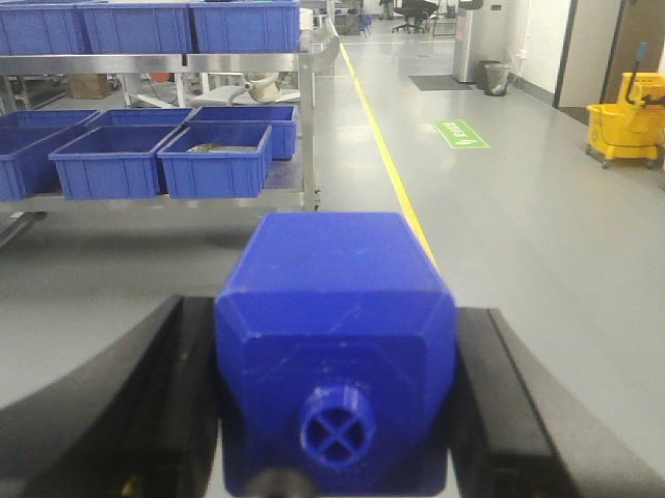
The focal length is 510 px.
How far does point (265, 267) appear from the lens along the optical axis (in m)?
0.10

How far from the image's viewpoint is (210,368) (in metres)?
0.09

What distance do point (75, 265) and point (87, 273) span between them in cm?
9.6

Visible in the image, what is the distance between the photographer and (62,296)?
197.3 cm

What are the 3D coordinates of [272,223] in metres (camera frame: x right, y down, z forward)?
(-0.012, -0.001, 0.120)

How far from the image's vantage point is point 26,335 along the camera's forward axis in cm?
178.5

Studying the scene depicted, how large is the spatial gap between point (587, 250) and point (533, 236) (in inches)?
9.23

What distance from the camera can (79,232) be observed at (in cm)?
241.4

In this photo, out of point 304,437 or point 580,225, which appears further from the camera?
point 580,225

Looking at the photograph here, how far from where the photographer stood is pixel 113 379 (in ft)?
0.26

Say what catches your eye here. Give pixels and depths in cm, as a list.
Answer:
- small round stub (336, 433): 8.4 cm
- blue block (334, 258): 10.1 cm

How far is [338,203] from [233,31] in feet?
5.39

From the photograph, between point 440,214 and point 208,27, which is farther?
point 440,214

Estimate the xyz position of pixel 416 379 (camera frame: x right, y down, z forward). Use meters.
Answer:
(0.015, 0.025, 0.085)

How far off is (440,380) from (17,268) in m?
2.44

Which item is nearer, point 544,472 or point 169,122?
point 544,472

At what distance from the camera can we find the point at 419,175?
3.16 m

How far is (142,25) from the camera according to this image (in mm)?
1368
